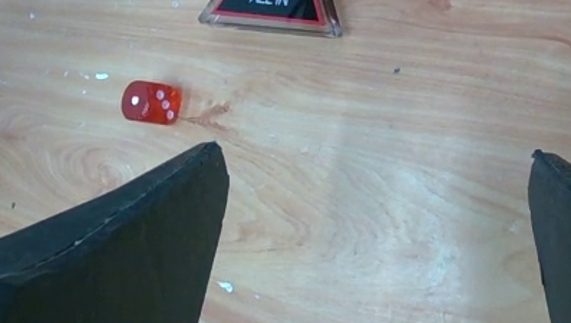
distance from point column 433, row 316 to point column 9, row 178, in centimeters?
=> 24.0 centimetres
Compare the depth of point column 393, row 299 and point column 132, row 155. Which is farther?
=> point column 132, row 155
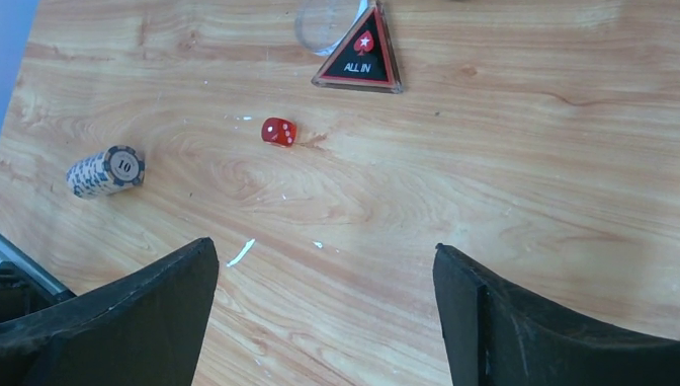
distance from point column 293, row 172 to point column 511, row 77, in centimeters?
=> 15.3 centimetres
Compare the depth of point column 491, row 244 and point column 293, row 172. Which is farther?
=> point column 293, row 172
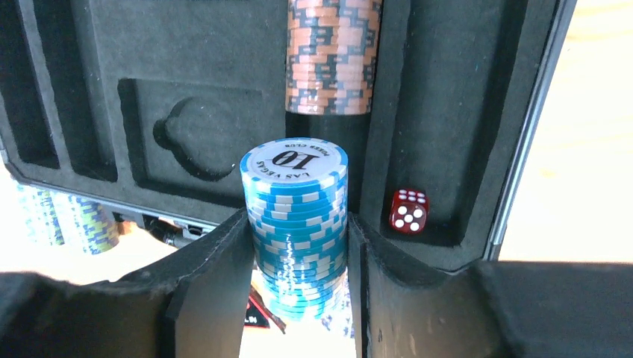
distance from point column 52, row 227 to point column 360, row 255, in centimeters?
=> 31.0 centimetres
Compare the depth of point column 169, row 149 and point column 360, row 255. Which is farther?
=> point column 169, row 149
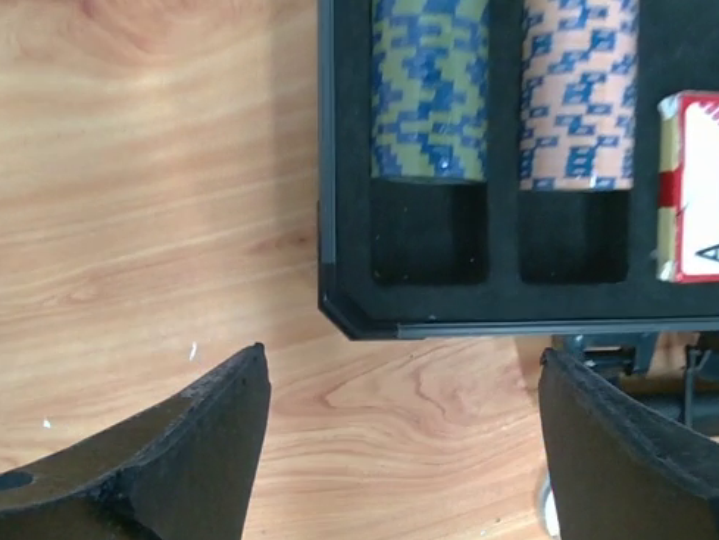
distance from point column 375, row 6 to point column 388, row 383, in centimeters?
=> 14.8 centimetres
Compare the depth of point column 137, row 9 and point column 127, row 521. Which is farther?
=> point column 137, row 9
